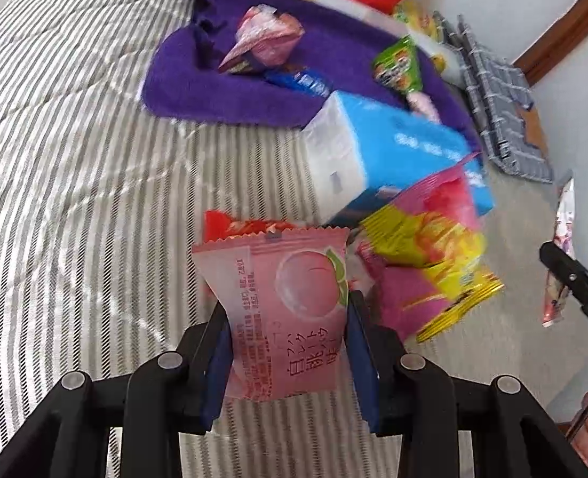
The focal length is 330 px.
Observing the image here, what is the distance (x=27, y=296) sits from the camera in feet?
0.437

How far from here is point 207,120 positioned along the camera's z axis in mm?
229

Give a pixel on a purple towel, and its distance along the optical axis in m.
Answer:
[200,88], 0.206 m

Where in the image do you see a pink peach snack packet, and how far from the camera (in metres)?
(280, 312), 0.108 metres

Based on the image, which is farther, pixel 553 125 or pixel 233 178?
pixel 553 125

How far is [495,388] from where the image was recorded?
65 mm

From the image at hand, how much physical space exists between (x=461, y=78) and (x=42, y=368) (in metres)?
0.653

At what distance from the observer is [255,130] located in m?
0.249

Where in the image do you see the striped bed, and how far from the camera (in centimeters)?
(18,226), 14.3 centimeters

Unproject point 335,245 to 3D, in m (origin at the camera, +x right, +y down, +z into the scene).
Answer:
(0.014, 0.002, 0.109)

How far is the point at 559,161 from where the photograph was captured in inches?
22.35

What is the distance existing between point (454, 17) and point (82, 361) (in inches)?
30.91

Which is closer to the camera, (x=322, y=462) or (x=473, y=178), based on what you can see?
(x=322, y=462)

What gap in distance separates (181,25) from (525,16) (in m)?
0.735

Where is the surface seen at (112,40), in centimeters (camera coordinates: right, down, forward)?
(-16.8, -17.9, 22.8)

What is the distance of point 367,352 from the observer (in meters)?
0.087

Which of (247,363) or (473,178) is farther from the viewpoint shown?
(473,178)

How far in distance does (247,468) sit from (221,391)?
0.342 feet

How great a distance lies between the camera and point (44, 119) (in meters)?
0.174

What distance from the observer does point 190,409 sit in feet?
0.220
